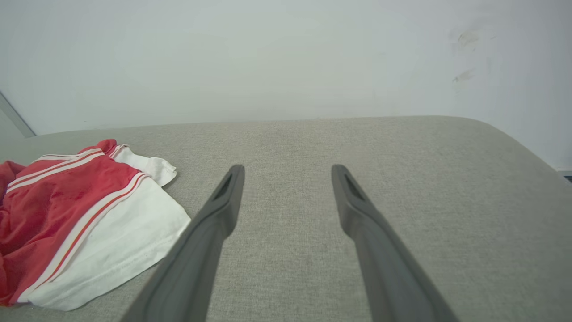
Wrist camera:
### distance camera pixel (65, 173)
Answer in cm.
24.6 centimetres

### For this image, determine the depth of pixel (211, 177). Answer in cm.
29.1 centimetres

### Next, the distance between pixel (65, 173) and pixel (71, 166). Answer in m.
0.014 metres

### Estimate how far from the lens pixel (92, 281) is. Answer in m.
0.190 metres

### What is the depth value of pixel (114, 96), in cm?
63.1 centimetres

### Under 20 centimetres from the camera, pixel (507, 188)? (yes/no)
No

